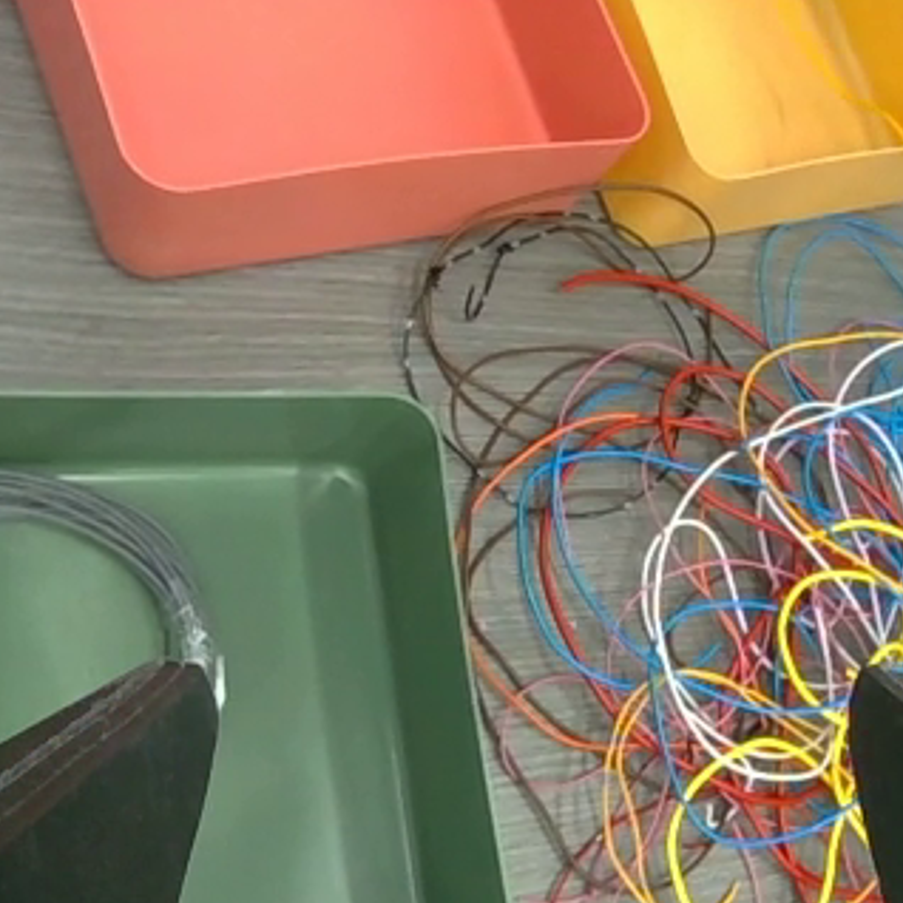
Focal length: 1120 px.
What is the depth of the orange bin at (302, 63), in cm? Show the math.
True span ≈ 19.1 cm
Edges: (44, 73), (631, 73)
Apparent span = 631 - 44 = 587 px
Distance = focal length * true span / apparent span = 1120 * 19.1 / 587 = 36.4 cm
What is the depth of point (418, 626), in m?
0.34
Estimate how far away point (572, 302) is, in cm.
42.6
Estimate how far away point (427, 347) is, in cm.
39.3
